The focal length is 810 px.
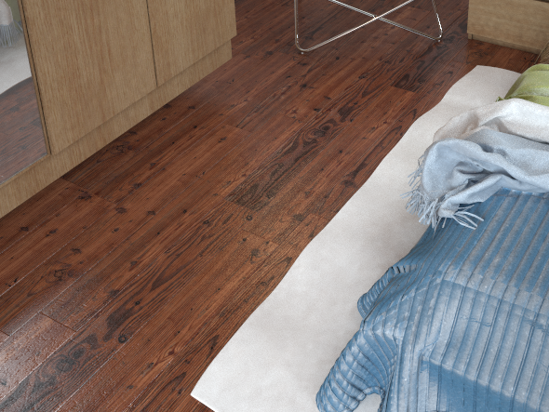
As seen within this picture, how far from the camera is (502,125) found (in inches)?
86.5

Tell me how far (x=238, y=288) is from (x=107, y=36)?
0.83m

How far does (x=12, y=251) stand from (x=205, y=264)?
0.56 m

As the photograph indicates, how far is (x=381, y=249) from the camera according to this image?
2339mm

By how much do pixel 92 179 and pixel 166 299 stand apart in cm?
62

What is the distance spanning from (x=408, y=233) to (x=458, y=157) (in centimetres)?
35

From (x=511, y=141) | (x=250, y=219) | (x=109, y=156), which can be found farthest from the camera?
(x=109, y=156)

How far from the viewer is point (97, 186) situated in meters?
2.70

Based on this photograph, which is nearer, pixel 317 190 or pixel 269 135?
pixel 317 190

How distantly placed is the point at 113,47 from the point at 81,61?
13 cm

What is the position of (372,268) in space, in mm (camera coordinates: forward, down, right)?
(2288, 165, 267)

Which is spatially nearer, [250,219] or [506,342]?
[506,342]

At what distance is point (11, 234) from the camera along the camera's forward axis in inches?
99.9

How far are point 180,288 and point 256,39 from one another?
1.46 metres

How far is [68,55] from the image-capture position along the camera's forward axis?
2.34 meters

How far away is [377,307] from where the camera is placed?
6.28 ft

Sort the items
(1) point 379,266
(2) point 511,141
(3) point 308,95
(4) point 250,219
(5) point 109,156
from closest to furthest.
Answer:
(2) point 511,141 < (1) point 379,266 < (4) point 250,219 < (5) point 109,156 < (3) point 308,95

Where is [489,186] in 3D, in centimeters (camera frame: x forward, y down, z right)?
(203, -4, 53)

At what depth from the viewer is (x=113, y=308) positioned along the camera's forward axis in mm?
2285

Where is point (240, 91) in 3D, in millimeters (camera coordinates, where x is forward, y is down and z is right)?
(3113, -429, -133)

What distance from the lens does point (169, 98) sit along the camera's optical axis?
285cm

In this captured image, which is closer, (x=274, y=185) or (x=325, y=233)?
(x=325, y=233)

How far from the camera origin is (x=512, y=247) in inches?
75.4
